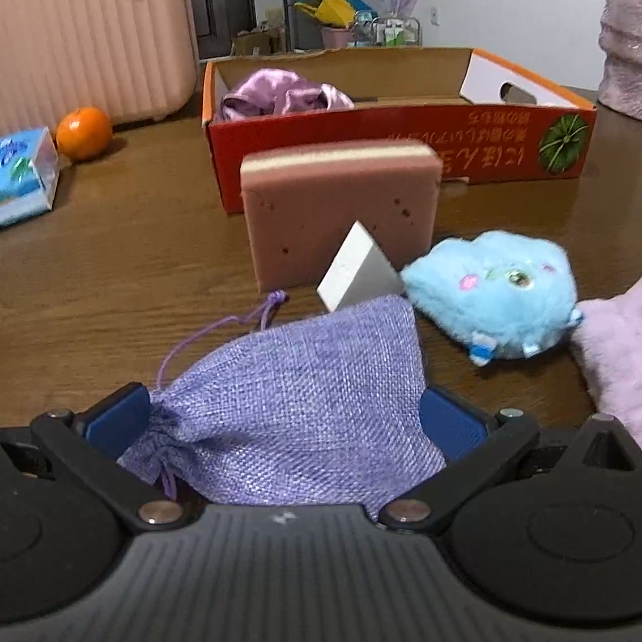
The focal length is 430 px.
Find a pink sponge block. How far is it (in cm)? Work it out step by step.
Location: (340, 212)
Edge pixels: (246, 223), (439, 198)
Apparent size = sqrt((439 - 246)^2 + (223 - 198)^2) = 195 px
Actual size: about 9.8 cm
Depth = focal length * actual size / apparent size = 430 * 9.8 / 195 = 21.6 cm
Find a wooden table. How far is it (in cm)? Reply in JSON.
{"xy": [107, 291], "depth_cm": 24.4}
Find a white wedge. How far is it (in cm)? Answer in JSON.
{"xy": [357, 271], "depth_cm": 19.6}
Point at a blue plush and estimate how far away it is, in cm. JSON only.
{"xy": [493, 291], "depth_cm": 16.5}
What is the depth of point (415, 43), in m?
1.706
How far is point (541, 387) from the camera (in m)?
0.167
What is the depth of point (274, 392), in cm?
13.2
